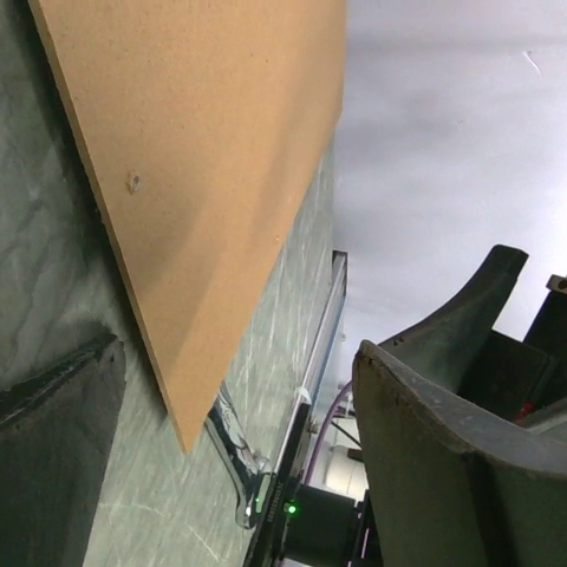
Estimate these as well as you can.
gripper pushed 100 millimeters where it points... still short of the brown backing board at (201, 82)? Write 1 for yes and 0 for no. 0
Sideways distance, fingertips to the brown backing board? Roughly is fine. That's 12 millimeters to the left.
